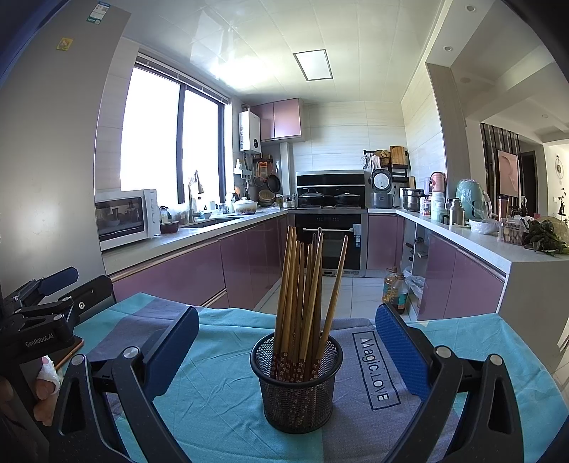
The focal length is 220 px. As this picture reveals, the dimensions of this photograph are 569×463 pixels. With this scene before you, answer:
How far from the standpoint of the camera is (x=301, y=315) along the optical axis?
213 millimetres

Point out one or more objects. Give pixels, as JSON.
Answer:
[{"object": "window", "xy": [170, 142]}]

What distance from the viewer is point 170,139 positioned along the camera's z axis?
1468 mm

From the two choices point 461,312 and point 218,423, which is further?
point 461,312

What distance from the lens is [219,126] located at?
7.049 ft

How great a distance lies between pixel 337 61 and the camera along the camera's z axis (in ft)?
4.689

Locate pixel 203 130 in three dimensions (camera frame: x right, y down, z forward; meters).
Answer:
(-0.843, -1.183, 1.902)

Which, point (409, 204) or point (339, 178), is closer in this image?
point (409, 204)

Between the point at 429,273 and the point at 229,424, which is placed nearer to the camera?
the point at 229,424

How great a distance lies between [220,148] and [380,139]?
6.519ft

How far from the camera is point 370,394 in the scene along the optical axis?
20.7 cm

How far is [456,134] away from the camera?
115.4cm

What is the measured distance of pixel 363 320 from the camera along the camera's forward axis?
0.361 metres

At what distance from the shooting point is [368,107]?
7.579ft

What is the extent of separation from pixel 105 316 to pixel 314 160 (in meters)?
2.787

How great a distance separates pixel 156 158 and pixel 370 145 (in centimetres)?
241.7

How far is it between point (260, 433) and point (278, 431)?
2.0 cm

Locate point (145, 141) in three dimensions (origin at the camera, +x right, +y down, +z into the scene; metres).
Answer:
(-1.019, -0.763, 1.211)
